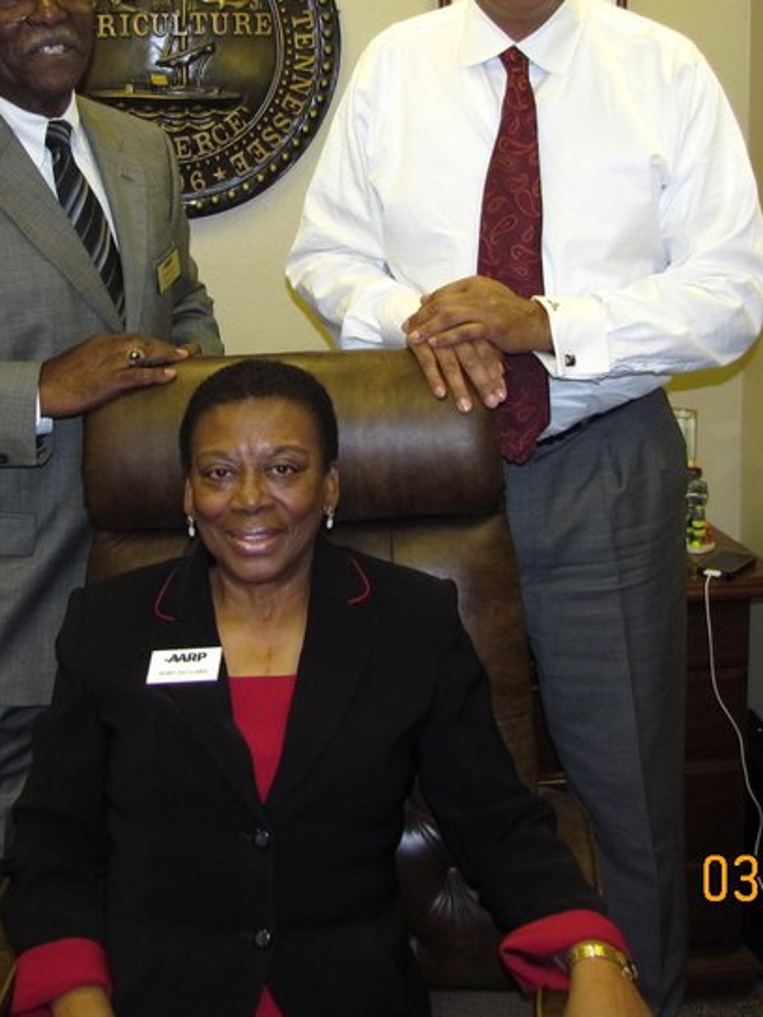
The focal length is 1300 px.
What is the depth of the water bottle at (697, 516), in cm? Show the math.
Edges: (696, 466), (699, 555)
Physical size ~ 18.3 cm
Size in the image = sqrt((699 - 696)**2 + (555 - 466)**2) = 89 px
Distance = focal length * physical size / size in the image = 1300 * 18.3 / 89 = 267.3 cm
